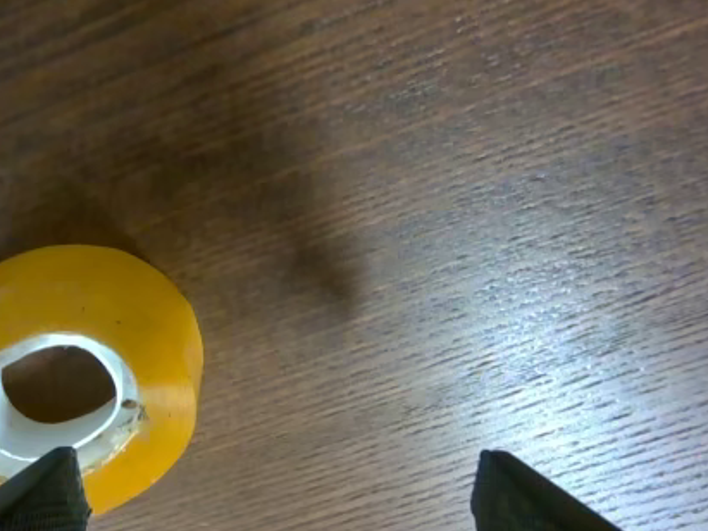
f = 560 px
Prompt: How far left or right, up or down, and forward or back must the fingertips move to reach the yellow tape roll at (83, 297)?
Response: left 34 mm, up 27 mm, forward 14 mm

